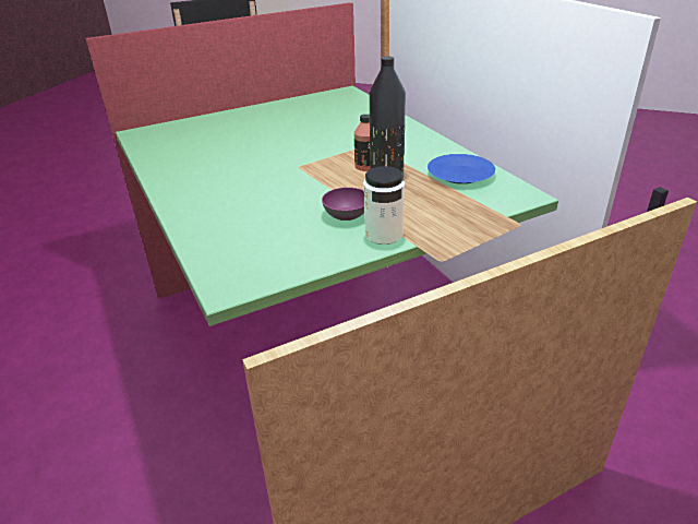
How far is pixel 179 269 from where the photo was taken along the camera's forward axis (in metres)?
2.21

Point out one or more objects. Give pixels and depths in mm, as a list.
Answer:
- bowl (344, 202): 1379 mm
- bottle (387, 118): 1364 mm
- jar (384, 204): 1180 mm
- plate (461, 168): 1533 mm

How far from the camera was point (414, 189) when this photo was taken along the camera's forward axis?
1451 mm

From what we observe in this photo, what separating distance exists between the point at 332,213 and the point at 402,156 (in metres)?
0.28

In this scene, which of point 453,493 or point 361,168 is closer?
point 453,493

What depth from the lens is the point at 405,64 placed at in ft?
6.95

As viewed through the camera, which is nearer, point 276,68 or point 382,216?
point 382,216

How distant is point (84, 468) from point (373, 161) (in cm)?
116.4

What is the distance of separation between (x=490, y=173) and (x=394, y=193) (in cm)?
41.9

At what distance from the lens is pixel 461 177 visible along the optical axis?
58.65 inches

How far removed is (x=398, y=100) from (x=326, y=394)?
775 mm

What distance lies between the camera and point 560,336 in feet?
3.56

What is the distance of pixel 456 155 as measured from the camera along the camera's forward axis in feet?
5.14

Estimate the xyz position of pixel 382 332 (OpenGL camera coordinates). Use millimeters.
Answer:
(49, -103, -841)

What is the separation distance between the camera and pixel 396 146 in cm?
141.0

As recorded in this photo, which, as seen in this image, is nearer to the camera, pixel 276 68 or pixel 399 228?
pixel 399 228

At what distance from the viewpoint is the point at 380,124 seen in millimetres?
1378

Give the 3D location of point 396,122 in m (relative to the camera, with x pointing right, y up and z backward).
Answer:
(0.114, 0.334, -1.375)
